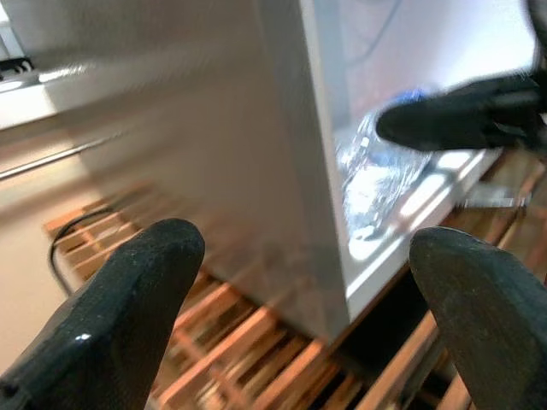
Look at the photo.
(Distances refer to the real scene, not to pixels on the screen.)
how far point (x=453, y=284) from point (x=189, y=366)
20.9 cm

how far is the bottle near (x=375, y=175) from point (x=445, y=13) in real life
27.0 cm

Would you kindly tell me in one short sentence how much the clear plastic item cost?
I can't tell its price from the photo.

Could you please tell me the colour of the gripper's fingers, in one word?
Black

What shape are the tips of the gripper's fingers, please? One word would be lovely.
Rounded

